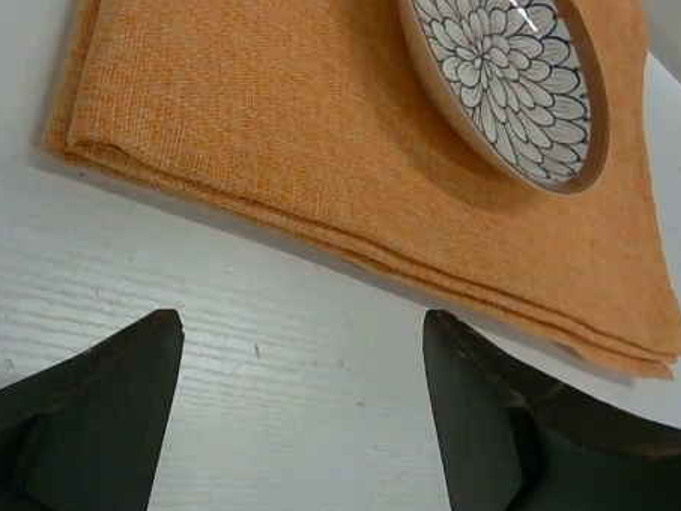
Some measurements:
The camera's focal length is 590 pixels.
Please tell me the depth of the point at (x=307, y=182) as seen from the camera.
240 mm.
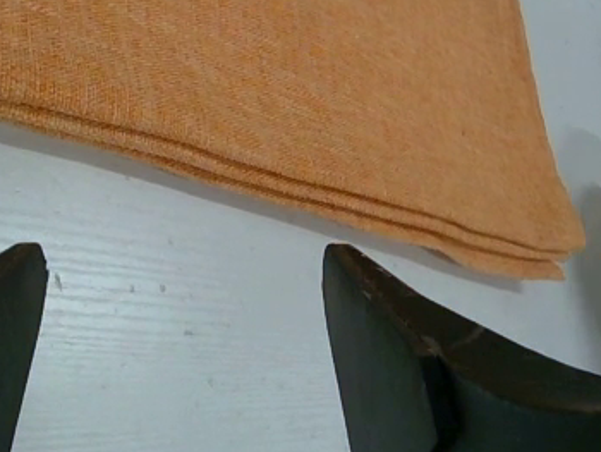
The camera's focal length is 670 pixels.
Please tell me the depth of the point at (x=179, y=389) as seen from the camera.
249 mm.
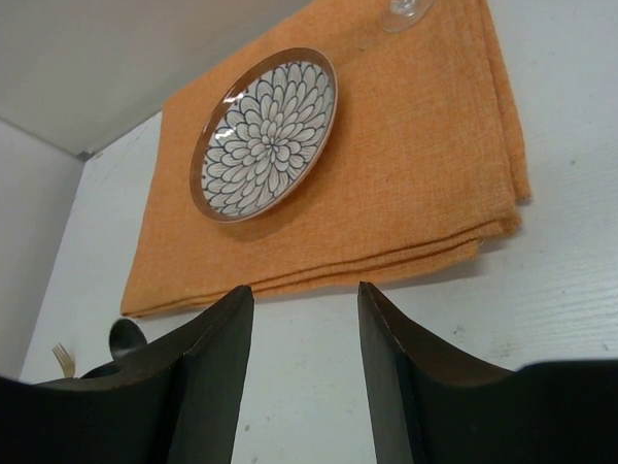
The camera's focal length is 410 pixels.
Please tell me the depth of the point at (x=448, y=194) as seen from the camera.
289 mm.
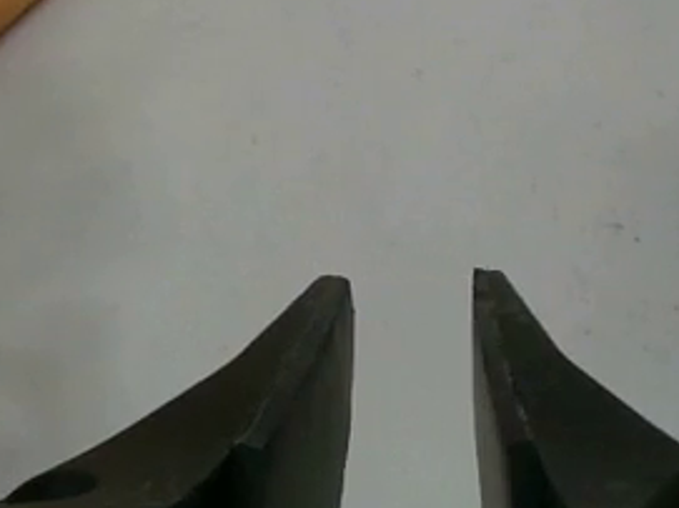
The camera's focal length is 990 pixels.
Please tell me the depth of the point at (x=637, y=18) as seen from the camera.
305 mm.
